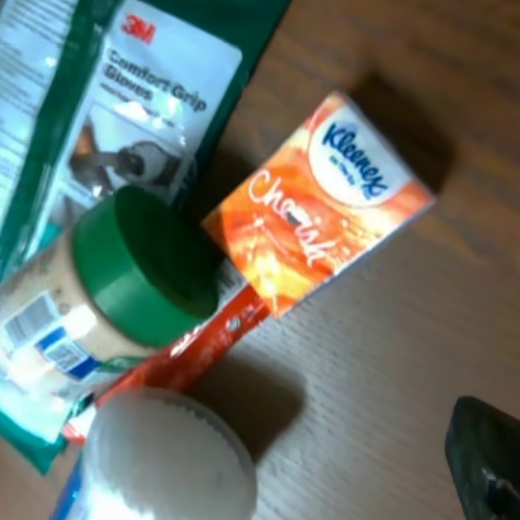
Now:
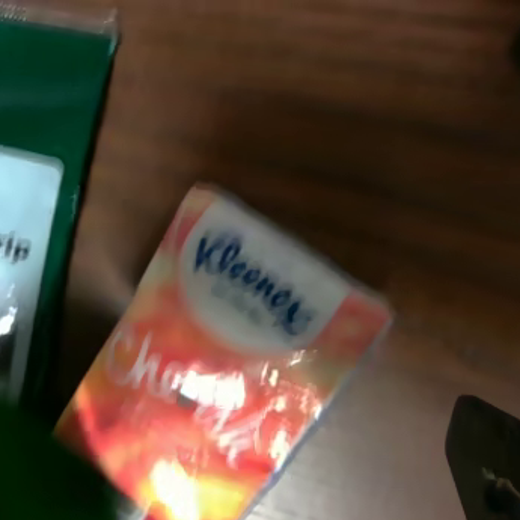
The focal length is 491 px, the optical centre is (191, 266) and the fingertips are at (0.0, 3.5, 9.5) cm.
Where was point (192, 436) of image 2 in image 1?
[290, 242]
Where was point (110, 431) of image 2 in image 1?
[240, 229]
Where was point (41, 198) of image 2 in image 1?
[223, 72]
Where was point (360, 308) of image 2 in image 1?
[416, 190]
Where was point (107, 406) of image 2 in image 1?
[243, 213]
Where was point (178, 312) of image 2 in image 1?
[304, 166]
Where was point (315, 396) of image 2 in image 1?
[371, 237]
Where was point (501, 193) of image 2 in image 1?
out of view
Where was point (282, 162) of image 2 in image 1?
[398, 86]
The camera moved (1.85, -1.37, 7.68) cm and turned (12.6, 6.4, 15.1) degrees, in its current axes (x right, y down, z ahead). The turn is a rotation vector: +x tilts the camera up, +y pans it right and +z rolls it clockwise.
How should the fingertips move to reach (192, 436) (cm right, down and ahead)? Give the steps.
In image 1: (290, 242)
Lens distortion: small
Without the rotation = (290, 242) rotated by (-12.6, -6.4, -15.1) degrees = (240, 331)
Parallax in y = 331 - 436 = -105 px
Pixels from centre = 331 - 266 = 65 px
Depth = (focal length × move down - pixels from centre × move ahead) / parallax = (491 × (-1.37) - 65 × 7.68) / (-105) = (-672.67 - 499.2) / (-105) = -1171.87 / (-105) = 11.2 cm
Right of the camera = (x - centre x) × depth / focal length = (192 - 191) × 11.2 / 491 = 0.0 cm
Down from the camera = (y - centre y) × depth / focal length = (436 - 266) × 11.2 / 491 = 3.9 cm
From the fingertips = (right, down, depth) - fingertips = (0.0, 3.9, 11.2) - (0.0, 3.5, 9.5) = (0.0, 0.4, 1.7) cm
Between the fingers? maybe
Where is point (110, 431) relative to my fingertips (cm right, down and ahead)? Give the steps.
In image 1: (240, 229)
Lens distortion: small
Without the rotation = (240, 229) rotated by (-12.6, -6.4, -15.1) degrees = (188, 332)
Parallax in y = 332 - 431 = -99 px
Pixels from centre = 332 - 266 = 66 px
Depth = (focal length × move down - pixels from centre × move ahead) / parallax = (491 × (-1.37) - 66 × 7.68) / (-99) = (-672.67 - 506.88) / (-99) = -1179.55 / (-99) = 11.9 cm
Right of the camera = (x - centre x) × depth / focal length = (110 - 191) × 11.9 / 491 = -2.0 cm
Down from the camera = (y - centre y) × depth / focal length = (431 - 266) × 11.9 / 491 = 4.0 cm
From the fingertips = (right, down, depth) - fingertips = (-2.0, 4.0, 11.9) - (0.0, 3.5, 9.5) = (-2.0, 0.5, 2.4) cm
Between the fingers? no
